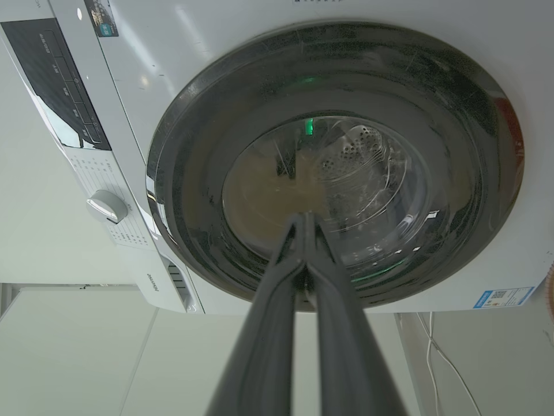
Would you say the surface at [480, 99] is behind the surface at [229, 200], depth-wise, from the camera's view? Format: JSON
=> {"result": false}
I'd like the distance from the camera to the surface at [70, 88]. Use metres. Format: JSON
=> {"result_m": 0.363}
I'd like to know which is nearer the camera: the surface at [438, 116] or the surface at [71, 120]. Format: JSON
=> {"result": "surface at [438, 116]"}
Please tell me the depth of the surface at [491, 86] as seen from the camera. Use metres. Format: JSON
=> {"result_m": 0.283}
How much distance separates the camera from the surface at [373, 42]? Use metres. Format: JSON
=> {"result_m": 0.250}
